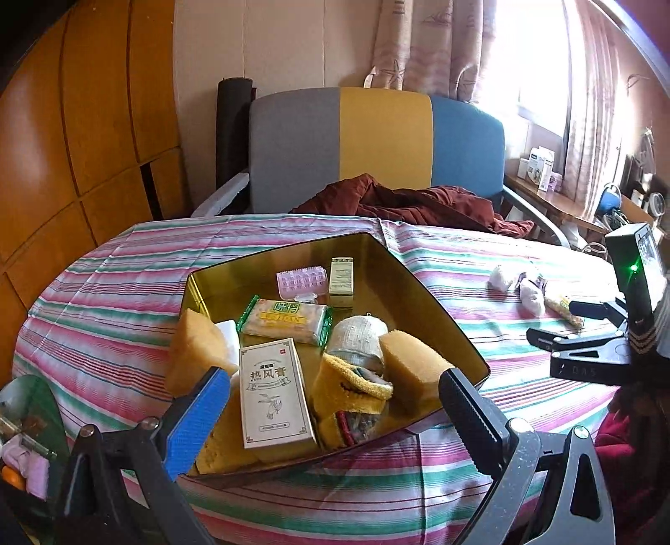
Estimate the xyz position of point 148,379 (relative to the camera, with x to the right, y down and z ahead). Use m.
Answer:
(-0.226, 0.105, 0.243)

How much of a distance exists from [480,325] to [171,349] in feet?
1.174

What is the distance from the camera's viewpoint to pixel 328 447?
168mm

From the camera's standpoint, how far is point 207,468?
155 millimetres

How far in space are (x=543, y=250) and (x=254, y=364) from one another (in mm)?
687

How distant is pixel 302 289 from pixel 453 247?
12.46 inches

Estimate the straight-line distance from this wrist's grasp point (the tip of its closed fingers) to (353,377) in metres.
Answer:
0.059

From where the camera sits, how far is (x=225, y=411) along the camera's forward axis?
184 millimetres

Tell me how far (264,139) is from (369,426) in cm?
106.1

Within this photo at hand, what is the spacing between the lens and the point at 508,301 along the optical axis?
1.135 ft

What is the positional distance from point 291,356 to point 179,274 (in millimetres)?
322

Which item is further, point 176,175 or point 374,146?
point 176,175

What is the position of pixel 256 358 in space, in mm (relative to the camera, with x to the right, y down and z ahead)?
(-66, 55, 208)

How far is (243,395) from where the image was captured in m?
0.181

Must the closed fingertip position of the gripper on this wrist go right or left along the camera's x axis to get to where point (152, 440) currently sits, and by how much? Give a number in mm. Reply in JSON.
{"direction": "left", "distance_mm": 56}

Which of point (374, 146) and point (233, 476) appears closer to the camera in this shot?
point (233, 476)

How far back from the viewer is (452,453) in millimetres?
186

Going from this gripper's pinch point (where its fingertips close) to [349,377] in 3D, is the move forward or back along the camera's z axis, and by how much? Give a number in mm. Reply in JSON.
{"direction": "forward", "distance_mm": 51}

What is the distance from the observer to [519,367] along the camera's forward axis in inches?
9.79

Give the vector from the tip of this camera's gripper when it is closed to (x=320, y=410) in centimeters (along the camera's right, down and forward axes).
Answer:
(-1.0, 5.3, 5.0)

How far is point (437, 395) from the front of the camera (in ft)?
0.586

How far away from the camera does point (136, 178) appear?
78.2cm

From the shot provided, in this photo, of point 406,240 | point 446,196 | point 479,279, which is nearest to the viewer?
point 479,279

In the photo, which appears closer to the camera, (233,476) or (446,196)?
(233,476)

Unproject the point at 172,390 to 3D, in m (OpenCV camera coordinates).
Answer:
(-0.129, 0.077, 0.166)

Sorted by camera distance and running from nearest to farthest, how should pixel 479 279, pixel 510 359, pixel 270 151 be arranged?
pixel 510 359 → pixel 479 279 → pixel 270 151

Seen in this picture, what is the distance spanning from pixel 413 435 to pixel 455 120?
3.697ft
